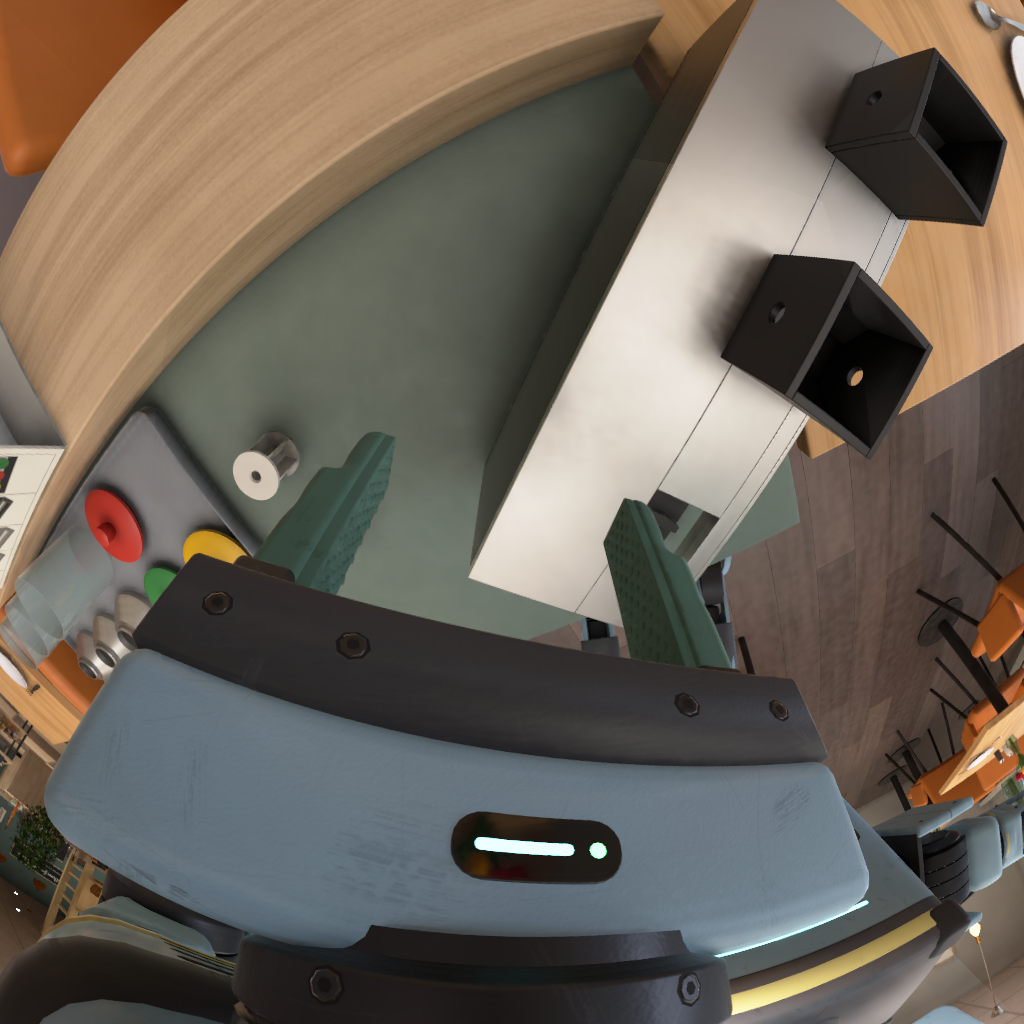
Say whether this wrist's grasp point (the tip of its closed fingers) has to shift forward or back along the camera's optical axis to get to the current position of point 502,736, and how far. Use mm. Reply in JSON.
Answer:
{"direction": "back", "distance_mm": 101}

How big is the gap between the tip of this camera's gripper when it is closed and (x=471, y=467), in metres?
0.238

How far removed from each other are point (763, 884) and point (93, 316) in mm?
435

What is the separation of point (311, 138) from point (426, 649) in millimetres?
276

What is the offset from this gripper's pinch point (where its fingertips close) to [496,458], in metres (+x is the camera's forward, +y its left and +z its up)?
(0.168, 0.009, 0.031)

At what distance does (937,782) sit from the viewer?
66.84 inches

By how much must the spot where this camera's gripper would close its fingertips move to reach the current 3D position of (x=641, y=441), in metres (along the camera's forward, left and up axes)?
(0.060, -0.064, 0.027)

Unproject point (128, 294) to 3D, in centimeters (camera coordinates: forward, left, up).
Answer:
(21.6, 26.8, 15.2)

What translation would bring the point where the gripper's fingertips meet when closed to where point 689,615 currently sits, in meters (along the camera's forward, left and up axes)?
(-0.048, -0.045, -0.032)

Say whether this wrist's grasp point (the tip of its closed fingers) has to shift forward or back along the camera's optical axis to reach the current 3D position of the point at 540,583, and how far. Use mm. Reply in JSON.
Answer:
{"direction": "forward", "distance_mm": 105}

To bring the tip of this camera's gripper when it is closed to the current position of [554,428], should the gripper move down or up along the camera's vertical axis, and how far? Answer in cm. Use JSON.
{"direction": "up", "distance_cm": 3.2}

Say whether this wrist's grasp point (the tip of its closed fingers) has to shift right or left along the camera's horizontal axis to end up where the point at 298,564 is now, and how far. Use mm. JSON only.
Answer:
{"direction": "left", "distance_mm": 39}

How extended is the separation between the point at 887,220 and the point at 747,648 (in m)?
1.683

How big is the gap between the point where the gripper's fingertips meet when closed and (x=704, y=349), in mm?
118

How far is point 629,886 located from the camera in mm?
37

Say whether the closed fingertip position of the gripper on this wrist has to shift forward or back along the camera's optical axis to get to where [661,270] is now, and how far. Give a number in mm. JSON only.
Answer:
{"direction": "forward", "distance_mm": 18}

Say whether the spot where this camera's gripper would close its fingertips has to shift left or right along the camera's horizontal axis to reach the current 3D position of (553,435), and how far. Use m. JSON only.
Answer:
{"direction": "right", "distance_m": 0.022}

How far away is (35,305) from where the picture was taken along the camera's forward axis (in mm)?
205

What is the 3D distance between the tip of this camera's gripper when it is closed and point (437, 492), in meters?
0.254

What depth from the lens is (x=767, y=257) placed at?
6.44 inches
